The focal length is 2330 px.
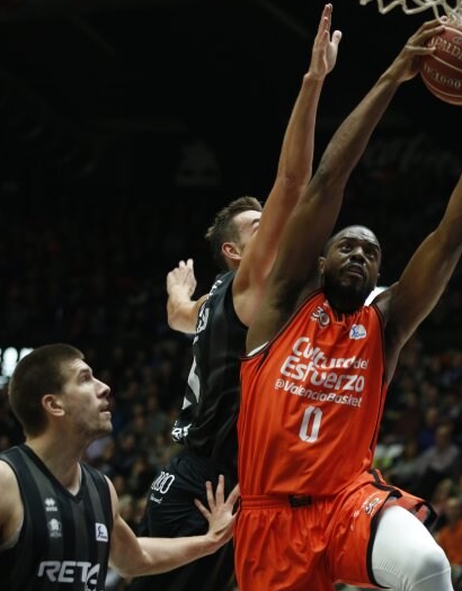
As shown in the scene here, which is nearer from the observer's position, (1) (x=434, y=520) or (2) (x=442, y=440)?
(1) (x=434, y=520)

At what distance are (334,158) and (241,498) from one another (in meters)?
1.40

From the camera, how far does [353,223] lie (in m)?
39.0

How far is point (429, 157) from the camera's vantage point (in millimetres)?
40660

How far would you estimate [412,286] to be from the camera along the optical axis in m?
9.17

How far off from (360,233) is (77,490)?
153 centimetres

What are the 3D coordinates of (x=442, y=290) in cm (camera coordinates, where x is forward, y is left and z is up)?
(911, -83, 2)

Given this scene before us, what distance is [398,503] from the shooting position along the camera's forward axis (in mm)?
8567

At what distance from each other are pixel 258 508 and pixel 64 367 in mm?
976

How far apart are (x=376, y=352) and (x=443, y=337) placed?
2233cm

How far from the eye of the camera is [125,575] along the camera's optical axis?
365 inches

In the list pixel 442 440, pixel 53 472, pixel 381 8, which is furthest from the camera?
pixel 442 440

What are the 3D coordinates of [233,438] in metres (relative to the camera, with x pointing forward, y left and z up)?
(10.01, -0.01, -0.61)

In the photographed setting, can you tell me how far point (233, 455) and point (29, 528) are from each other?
2.20m

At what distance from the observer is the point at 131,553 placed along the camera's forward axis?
29.5 feet

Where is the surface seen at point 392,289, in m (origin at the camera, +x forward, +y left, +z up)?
(9.37, -0.65, 0.02)

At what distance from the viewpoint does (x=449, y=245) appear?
901 cm

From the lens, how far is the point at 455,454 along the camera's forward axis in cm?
2434

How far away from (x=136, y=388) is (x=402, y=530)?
25321 millimetres

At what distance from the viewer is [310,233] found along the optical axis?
8.84 m

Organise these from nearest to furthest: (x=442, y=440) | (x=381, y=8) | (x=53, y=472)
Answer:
(x=53, y=472) < (x=381, y=8) < (x=442, y=440)

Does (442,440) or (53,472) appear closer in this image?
(53,472)
